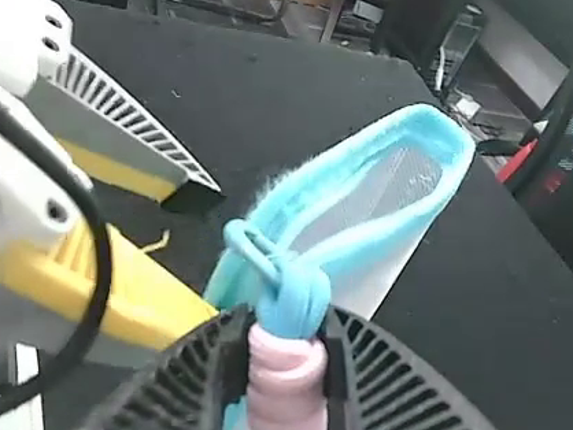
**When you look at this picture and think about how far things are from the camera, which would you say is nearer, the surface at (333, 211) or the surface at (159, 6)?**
surface at (333, 211)

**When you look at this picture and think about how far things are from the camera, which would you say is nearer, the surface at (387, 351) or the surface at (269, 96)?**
surface at (387, 351)

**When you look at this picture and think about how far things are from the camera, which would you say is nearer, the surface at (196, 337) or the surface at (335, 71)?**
surface at (196, 337)

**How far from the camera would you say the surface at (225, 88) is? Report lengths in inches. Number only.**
22.3

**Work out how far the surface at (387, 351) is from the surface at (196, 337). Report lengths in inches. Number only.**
1.4

